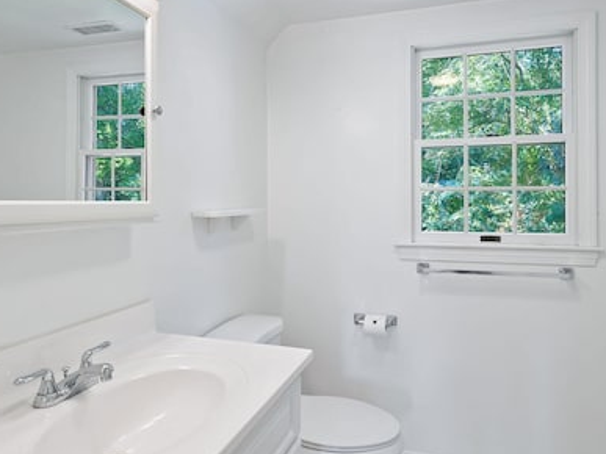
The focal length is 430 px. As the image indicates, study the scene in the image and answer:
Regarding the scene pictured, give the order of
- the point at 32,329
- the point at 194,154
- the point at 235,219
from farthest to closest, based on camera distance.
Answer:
1. the point at 235,219
2. the point at 194,154
3. the point at 32,329

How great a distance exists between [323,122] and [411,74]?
503 millimetres

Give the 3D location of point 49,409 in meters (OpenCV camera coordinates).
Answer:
(-0.55, 0.40, 0.98)

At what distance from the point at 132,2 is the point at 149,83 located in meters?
0.22

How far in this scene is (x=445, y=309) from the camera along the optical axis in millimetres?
2068

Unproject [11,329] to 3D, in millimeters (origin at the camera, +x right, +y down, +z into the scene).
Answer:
(-665, 234, 1035)

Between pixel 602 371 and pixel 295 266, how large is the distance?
152 cm

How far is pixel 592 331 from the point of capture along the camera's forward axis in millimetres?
1849

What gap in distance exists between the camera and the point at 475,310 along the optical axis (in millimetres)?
2020

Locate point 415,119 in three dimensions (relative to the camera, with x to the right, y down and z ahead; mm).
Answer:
(581, -549, 2136)

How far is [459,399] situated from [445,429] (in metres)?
0.17

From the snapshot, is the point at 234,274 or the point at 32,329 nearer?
the point at 32,329

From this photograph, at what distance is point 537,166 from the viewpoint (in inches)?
77.5

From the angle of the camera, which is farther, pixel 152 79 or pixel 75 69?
pixel 152 79

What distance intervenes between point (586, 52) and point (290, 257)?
5.60 ft

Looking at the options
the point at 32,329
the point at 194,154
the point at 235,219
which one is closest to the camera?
the point at 32,329

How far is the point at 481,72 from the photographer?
2.05 m

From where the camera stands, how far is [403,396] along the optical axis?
85.1 inches

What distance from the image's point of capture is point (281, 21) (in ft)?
7.21

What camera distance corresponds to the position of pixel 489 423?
2024 millimetres

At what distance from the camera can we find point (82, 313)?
1.22m

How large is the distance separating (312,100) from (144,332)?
1.43 m

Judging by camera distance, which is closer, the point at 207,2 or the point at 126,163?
the point at 126,163
